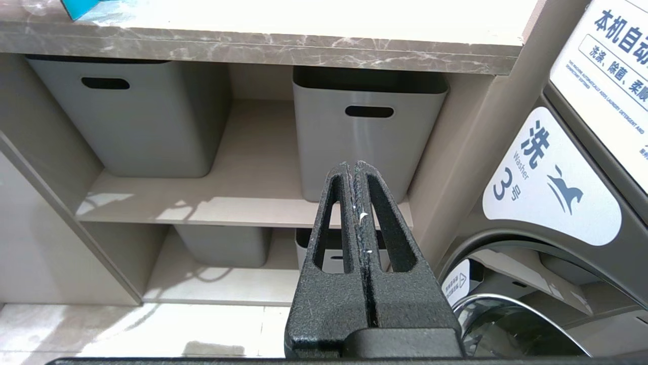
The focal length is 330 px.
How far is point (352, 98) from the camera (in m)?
0.514
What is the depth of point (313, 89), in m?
0.507
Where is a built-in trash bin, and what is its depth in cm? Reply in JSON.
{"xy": [365, 109], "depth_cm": 54.8}
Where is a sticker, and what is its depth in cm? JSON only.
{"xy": [548, 191], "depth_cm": 29.9}
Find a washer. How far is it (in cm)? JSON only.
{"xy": [548, 250], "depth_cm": 30.1}
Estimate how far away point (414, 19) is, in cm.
39.8
